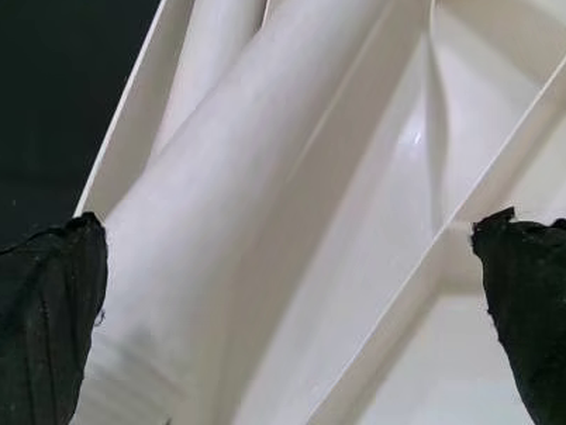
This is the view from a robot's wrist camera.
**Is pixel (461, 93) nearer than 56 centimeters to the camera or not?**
Yes

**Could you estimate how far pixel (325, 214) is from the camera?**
21.1 centimeters

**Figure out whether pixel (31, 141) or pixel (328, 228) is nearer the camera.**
Pixel (328, 228)

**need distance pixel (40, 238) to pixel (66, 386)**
2.4 centimeters

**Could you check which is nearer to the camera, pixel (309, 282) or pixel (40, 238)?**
Pixel (40, 238)

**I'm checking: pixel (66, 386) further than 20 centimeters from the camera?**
No

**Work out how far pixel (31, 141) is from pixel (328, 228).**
19.9 centimeters

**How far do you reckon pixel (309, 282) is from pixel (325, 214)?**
2.7 centimeters

